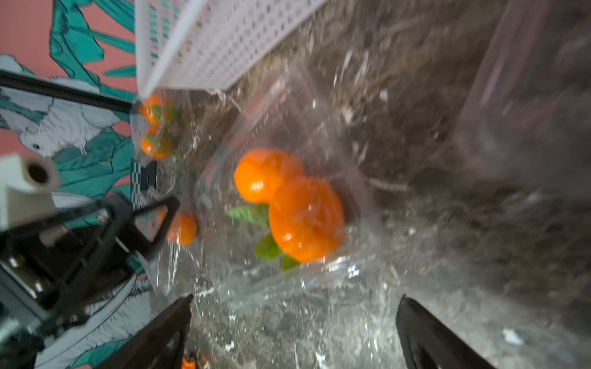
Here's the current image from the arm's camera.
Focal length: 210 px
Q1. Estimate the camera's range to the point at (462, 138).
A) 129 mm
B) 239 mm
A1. A)

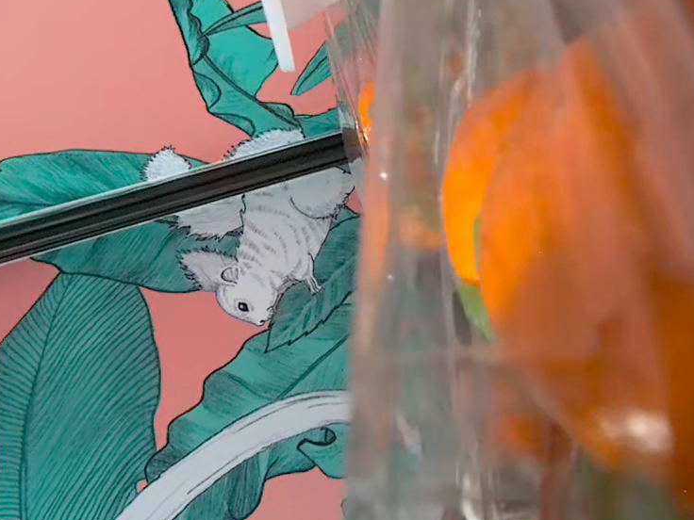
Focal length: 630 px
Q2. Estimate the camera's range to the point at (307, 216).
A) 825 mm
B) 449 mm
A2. A)

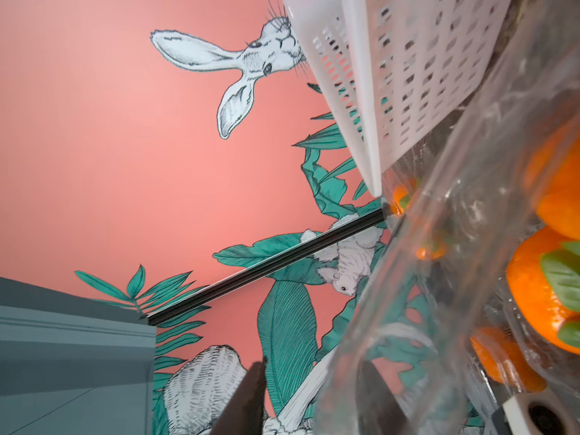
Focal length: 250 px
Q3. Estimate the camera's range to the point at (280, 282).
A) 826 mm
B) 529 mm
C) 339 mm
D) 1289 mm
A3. A)

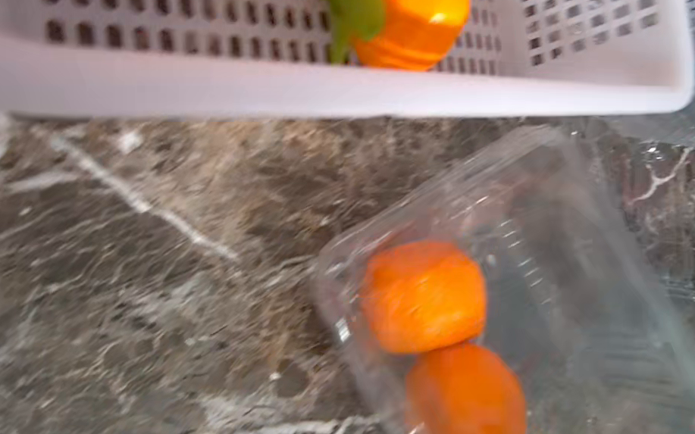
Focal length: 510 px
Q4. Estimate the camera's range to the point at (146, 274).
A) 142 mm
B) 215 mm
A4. B)

